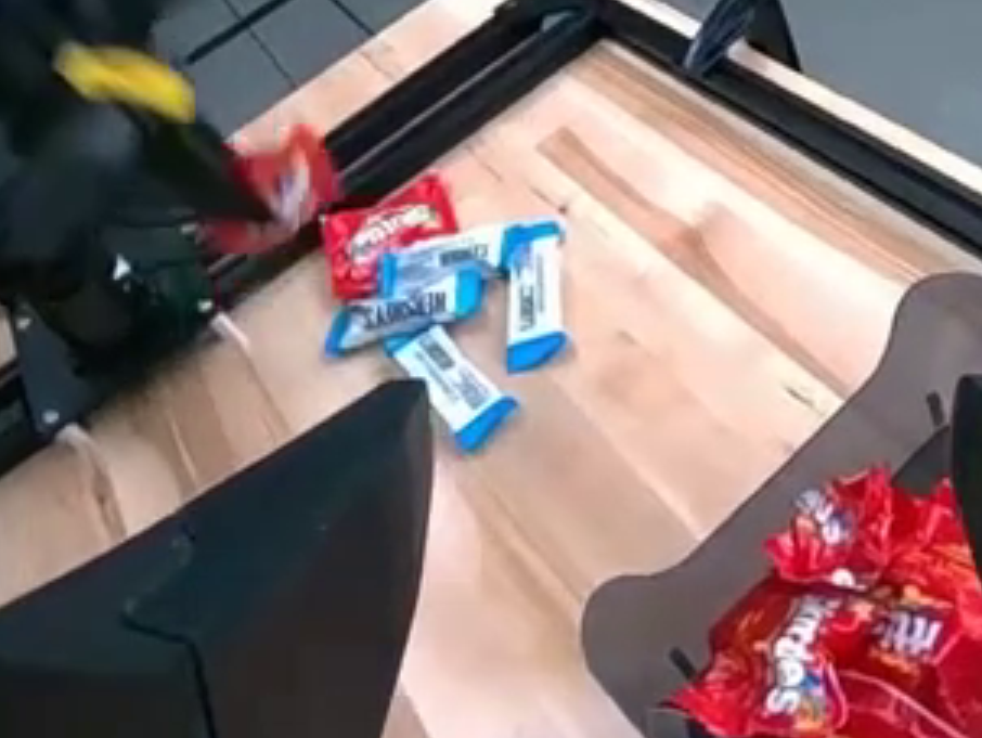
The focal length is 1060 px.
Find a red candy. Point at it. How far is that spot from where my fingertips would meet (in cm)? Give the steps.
Where the fingertips would meet: pixel (708, 419), depth ~ 10.9 cm
Red candy: pixel (372, 229), depth ~ 64.8 cm
Ahead = object depth - fingertip depth = 64.8 - 10.9 = 53.9 cm
Right of the fingertips ~ -15.3 cm
Down from the fingertips ~ -2.5 cm
Straight-line distance = sqrt(ahead**2 + right**2 + down**2) = sqrt(53.9**2 + (-15.3)**2 + (-2.5)**2) = 56.1 cm
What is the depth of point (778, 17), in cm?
65.9
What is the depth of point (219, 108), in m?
2.541
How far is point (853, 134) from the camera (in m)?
0.560
